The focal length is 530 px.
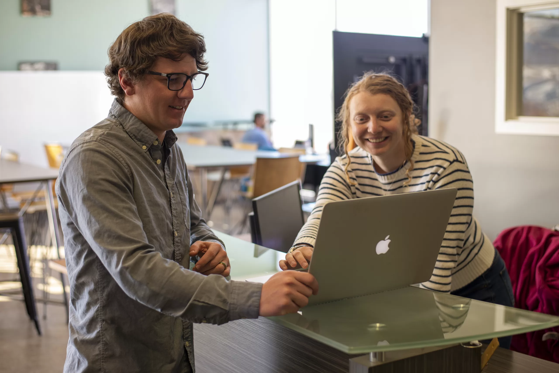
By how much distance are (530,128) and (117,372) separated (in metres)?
2.49

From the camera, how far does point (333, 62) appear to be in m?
3.43

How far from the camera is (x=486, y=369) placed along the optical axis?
4.46 feet

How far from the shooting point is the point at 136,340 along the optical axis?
116cm

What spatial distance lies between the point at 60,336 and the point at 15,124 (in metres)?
5.16

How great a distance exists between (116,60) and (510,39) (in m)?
2.41

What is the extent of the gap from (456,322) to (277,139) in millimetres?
8790

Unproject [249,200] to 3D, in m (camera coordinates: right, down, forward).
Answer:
(-0.40, 0.19, 7.02)

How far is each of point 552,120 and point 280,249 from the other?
1680 millimetres

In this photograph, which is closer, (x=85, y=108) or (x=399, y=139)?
(x=399, y=139)

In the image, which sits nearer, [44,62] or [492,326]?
[492,326]

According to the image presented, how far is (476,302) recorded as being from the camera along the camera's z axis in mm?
1176

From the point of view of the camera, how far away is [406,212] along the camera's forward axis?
3.68 feet

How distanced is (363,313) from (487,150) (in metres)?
2.25

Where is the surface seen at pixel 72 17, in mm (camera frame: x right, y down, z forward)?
(-3248, -2663, 8266)

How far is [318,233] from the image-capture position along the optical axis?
992 mm

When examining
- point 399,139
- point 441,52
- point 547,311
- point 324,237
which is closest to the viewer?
point 324,237

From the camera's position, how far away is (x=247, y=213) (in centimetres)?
659

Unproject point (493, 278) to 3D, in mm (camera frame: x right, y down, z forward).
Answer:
(770, 331, 1896)

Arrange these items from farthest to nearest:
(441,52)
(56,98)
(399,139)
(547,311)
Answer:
(56,98), (441,52), (547,311), (399,139)

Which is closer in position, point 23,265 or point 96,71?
point 23,265

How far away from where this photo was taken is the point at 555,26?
8.94 feet

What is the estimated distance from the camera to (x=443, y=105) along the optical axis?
323 centimetres
